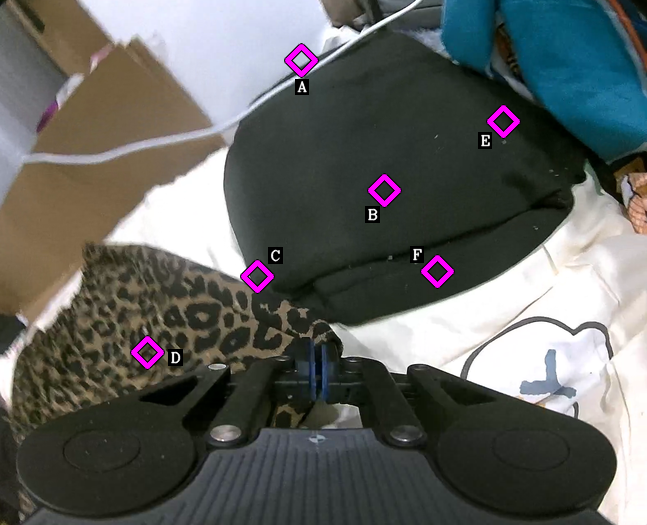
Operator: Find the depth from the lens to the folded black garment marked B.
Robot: 19.7 centimetres
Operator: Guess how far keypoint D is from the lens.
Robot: 24.3 centimetres
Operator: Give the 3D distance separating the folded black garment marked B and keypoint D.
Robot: 24.7 centimetres
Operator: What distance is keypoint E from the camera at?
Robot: 18.7 centimetres
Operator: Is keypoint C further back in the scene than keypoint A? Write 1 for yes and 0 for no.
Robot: 0
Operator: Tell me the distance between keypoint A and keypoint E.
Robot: 26.7 centimetres
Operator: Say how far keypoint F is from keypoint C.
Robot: 12.6 centimetres
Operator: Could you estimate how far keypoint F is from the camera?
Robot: 17.3 centimetres
